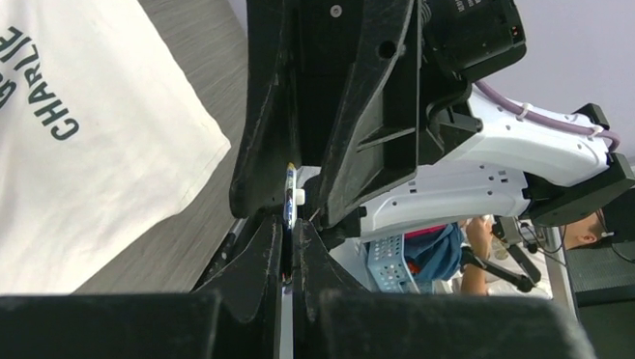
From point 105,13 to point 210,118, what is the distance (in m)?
0.172

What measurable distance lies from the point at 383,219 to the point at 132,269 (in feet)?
0.931

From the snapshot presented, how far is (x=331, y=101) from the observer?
0.216 m

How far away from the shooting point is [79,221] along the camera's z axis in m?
0.328

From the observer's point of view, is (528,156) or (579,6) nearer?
(528,156)

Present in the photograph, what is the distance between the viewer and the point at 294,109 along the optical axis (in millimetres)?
216

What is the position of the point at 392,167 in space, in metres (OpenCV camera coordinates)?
(0.037, -0.006, 0.212)

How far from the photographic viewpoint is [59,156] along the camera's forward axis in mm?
330

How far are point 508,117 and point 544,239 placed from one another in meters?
0.745

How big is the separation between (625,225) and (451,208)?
2.106ft

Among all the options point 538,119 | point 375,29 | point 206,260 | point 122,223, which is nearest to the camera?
point 375,29

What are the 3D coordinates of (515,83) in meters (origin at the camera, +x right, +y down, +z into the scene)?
(0.333, -0.162, 0.719)

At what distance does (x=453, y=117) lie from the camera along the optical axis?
0.332m

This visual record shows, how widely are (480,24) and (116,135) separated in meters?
0.327

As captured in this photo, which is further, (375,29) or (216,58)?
(216,58)

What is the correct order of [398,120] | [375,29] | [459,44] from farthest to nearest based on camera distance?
1. [459,44]
2. [398,120]
3. [375,29]

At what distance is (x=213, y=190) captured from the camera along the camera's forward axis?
0.510 metres

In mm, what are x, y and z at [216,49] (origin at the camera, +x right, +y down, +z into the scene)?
(-152, -194, 611)

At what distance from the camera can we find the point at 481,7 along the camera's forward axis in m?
0.250

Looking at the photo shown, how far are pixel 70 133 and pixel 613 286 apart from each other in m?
5.437

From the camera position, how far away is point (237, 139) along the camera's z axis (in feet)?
1.959

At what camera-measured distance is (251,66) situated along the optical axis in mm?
195

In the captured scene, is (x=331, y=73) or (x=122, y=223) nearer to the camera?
(x=331, y=73)
